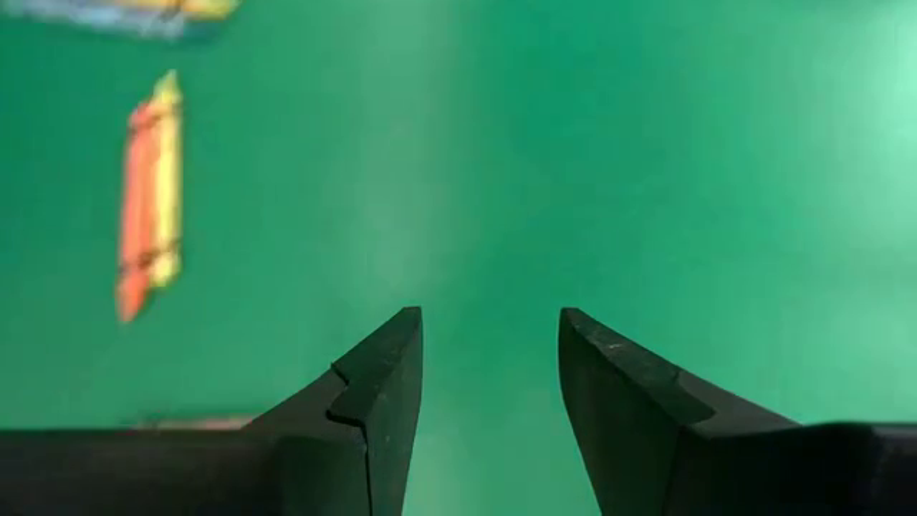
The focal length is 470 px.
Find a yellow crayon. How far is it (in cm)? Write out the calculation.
Pixel: (166, 95)
Opposite edges: (166, 75), (166, 284)
Span in the image = 284 - 75 = 209 px
Actual span ≈ 9.6 cm
Distance = focal length × actual span / span in the image = 470 × 9.6 / 209 = 21.6 cm
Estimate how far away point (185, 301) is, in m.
0.20
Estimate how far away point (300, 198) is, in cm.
20.8
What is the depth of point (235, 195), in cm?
20.8
